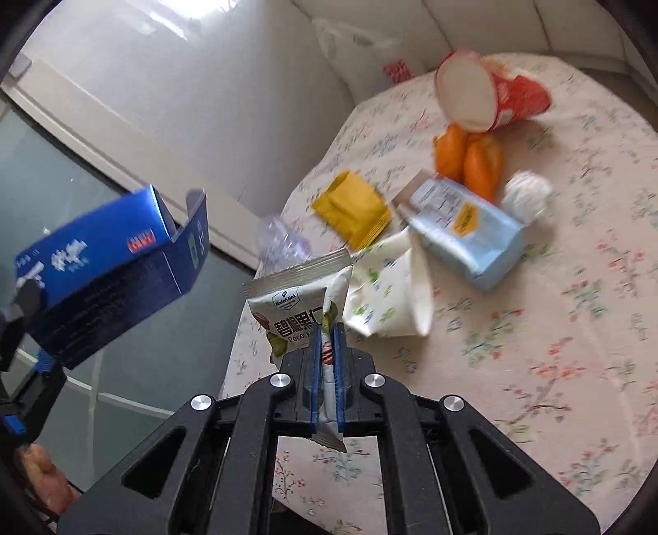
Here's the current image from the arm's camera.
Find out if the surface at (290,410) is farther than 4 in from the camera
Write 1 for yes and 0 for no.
0
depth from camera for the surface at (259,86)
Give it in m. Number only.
0.503
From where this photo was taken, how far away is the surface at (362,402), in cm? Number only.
7.1
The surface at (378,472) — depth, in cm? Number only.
15.2
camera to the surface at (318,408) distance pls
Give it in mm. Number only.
71
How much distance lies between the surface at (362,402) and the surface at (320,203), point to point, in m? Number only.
0.315
